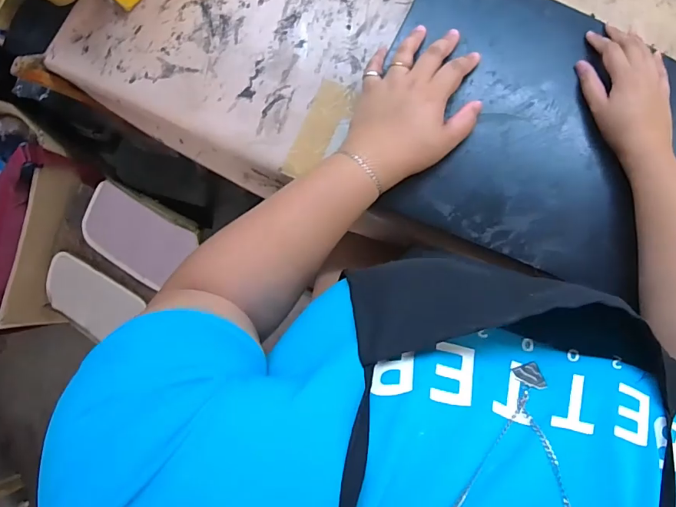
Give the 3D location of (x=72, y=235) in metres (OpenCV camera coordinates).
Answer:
(-0.468, -0.020, 0.736)

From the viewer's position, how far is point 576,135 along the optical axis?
1.421 feet

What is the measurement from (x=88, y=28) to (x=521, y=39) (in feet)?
1.85

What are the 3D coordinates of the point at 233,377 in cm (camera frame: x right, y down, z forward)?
(-5.6, 6.5, 23.9)

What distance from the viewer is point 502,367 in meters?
0.26

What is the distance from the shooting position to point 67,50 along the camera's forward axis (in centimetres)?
54.4

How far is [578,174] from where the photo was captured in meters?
0.43

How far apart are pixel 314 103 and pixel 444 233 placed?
195 millimetres

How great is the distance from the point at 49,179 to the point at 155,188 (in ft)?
1.77

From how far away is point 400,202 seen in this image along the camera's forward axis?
45.9cm

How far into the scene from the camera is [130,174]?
48.15 inches

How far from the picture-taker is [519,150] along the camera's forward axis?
440 mm

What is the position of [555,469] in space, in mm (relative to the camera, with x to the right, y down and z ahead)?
(107, 115, 207)

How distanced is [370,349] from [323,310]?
0.09 metres

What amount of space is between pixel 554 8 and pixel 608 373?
1.304 ft

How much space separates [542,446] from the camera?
0.22 meters

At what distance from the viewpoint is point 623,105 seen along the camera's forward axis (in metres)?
0.38
